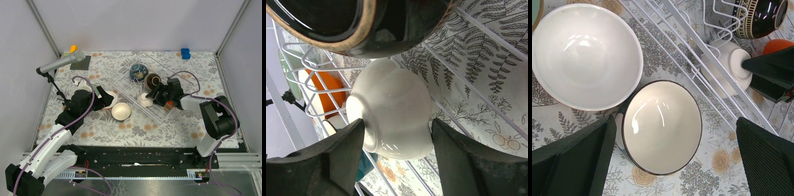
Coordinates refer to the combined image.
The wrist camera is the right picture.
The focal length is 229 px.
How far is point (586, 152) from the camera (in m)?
0.103
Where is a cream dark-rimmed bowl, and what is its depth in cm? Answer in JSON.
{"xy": [663, 125], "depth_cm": 34.4}
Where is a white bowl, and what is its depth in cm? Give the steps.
Pixel: (586, 55)
Opposite edges: (558, 101), (613, 12)
Span in pixels = √((613 - 558)² + (101 - 12)²) = 105 px
Real span ≈ 11.7 cm
Depth = focal length · real span / span in pixels = 229 · 11.7 / 105 = 25.5 cm
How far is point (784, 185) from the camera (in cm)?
8.0
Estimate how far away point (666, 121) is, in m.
0.344
